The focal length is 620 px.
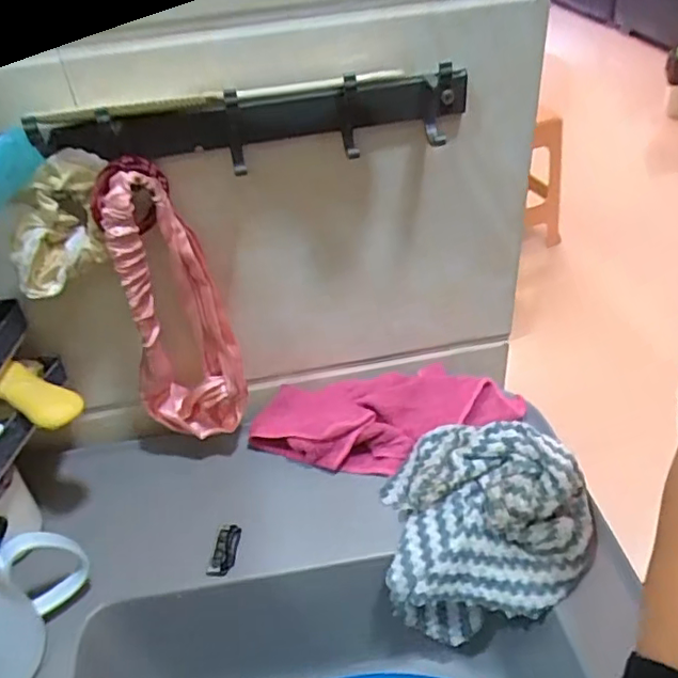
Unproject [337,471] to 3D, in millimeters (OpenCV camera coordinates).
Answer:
(-1, 113, 529)

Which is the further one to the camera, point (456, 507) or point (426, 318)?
point (426, 318)

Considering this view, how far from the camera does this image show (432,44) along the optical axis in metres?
0.43

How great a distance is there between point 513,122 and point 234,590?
39.7 centimetres

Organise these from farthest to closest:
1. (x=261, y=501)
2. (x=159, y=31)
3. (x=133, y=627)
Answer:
(x=261, y=501), (x=133, y=627), (x=159, y=31)

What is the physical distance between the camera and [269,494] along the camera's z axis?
52.5 cm

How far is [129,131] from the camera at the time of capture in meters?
0.42

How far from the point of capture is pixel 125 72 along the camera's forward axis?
445 millimetres

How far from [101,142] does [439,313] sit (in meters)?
0.31

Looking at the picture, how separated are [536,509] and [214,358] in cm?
26.9

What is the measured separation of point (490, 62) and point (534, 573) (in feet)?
1.15

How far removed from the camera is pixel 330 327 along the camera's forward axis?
54.9 cm

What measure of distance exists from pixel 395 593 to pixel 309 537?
7.8 cm

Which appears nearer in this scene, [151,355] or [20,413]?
[20,413]

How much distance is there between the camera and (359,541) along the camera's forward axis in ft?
1.57

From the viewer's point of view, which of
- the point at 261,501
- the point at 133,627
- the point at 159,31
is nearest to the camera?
the point at 159,31

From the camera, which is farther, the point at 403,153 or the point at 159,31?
the point at 403,153

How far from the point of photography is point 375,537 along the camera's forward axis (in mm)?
481

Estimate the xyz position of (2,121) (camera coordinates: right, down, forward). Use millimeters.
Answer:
(-232, -150, 428)

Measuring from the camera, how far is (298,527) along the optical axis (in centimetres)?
49.5

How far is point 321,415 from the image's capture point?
0.53 m

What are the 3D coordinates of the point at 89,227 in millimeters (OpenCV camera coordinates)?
(-175, -78, 435)

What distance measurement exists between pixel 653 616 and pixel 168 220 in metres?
0.37
